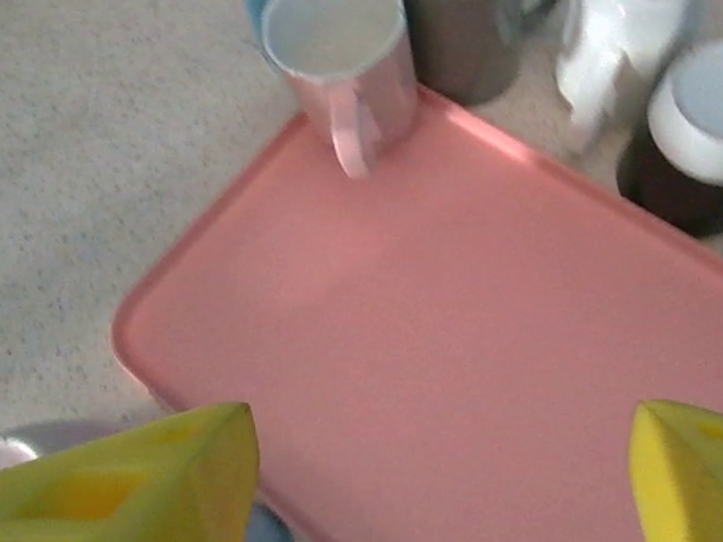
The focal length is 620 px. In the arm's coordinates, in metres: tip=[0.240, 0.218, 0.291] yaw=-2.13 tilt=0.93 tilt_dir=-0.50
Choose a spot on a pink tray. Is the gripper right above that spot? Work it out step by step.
Pink tray: pixel (478, 341)
Where the gripper would land: (482, 494)
Offset right in the image ≈ 0.001 m
Offset up in the image ≈ 0.085 m
Image right, in the arm's axes = (cos(yaw), sin(yaw)) = (cos(-2.13), sin(-2.13)) = (-0.531, -0.848)
Image up, in the arm's axes = (-sin(yaw), cos(yaw)) = (0.848, -0.531)
Move = offset right × image right + offset up × image up = 0.001 × (-0.531, -0.848) + 0.085 × (0.848, -0.531) = (0.072, -0.046) m
Goal = tip + move = (0.240, 0.218) + (0.072, -0.046) = (0.312, 0.172) m
Length of the move = √(0.072² + (-0.046)²) = 0.085 m
Lined up (within 0.02 m)? 0.085 ≥ 0.02, so no
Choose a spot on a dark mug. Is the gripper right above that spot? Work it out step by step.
Dark mug: pixel (715, 133)
Where the gripper would land: (482, 494)
Offset right in the image ≈ 0.127 m
Offset up in the image ≈ 0.161 m
Image right, in the arm's axes = (cos(yaw), sin(yaw)) = (cos(-2.13), sin(-2.13)) = (-0.531, -0.848)
Image up, in the arm's axes = (-sin(yaw), cos(yaw)) = (0.848, -0.531)
Move = offset right × image right + offset up × image up = 0.127 × (-0.531, -0.848) + 0.161 × (0.848, -0.531) = (0.069, -0.193) m
Goal = tip + move = (0.240, 0.218) + (0.069, -0.193) = (0.309, 0.025) m
Length of the move = √(0.069² + (-0.193)²) = 0.205 m
Lined up (within 0.02 m)? 0.205 ≥ 0.02, so no
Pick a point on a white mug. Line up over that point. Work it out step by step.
White mug: pixel (628, 13)
Where the gripper would land: (482, 494)
Offset right in the image ≈ 0.094 m
Offset up in the image ≈ 0.240 m
Image right, in the arm's axes = (cos(yaw), sin(yaw)) = (cos(-2.13), sin(-2.13)) = (-0.531, -0.848)
Image up, in the arm's axes = (-sin(yaw), cos(yaw)) = (0.848, -0.531)
Move = offset right × image right + offset up × image up = 0.094 × (-0.531, -0.848) + 0.240 × (0.848, -0.531) = (0.154, -0.207) m
Goal = tip + move = (0.240, 0.218) + (0.154, -0.207) = (0.394, 0.011) m
Length of the move = √(0.154² + (-0.207)²) = 0.258 m
Lined up before the move (within 0.02 m)? 0.258 ≥ 0.02, so no
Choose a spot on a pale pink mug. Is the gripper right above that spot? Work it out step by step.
Pale pink mug: pixel (338, 46)
Where the gripper would land: (482, 494)
Offset right in the image ≈ -0.070 m
Offset up in the image ≈ 0.229 m
Image right, in the arm's axes = (cos(yaw), sin(yaw)) = (cos(-2.13), sin(-2.13)) = (-0.531, -0.848)
Image up, in the arm's axes = (-sin(yaw), cos(yaw)) = (0.848, -0.531)
Move = offset right × image right + offset up × image up = -0.070 × (-0.531, -0.848) + 0.229 × (0.848, -0.531) = (0.231, -0.062) m
Goal = tip + move = (0.240, 0.218) + (0.231, -0.062) = (0.471, 0.156) m
Length of the move = √(0.231² + (-0.062)²) = 0.239 m
Lined up (within 0.02 m)? 0.239 ≥ 0.02, so no
